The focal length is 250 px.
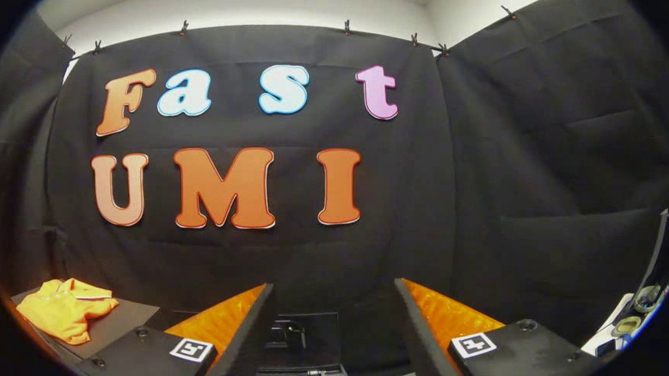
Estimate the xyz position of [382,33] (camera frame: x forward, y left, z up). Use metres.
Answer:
(1.178, -0.288, 1.048)

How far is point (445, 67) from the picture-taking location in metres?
1.130

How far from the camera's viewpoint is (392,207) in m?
1.001

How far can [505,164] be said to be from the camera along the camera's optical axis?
0.853 m

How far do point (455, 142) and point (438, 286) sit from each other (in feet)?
2.682

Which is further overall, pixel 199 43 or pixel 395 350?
pixel 395 350

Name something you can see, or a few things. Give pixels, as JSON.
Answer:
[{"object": "orange shirt", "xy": [65, 309]}, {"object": "square black-and-white marker", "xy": [193, 349]}]

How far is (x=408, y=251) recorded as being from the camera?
3.358 ft

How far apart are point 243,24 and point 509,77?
4.275ft

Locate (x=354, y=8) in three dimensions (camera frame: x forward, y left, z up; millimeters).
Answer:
(1149, -128, 1281)

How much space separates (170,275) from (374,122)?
110.5cm

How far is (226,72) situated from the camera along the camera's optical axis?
2.749 ft

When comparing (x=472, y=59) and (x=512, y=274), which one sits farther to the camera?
(x=472, y=59)

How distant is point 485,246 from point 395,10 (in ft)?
5.866

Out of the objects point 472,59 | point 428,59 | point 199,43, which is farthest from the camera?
point 428,59

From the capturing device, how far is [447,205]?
1084 mm

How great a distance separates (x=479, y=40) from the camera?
89.6cm

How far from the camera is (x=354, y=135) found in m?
0.964
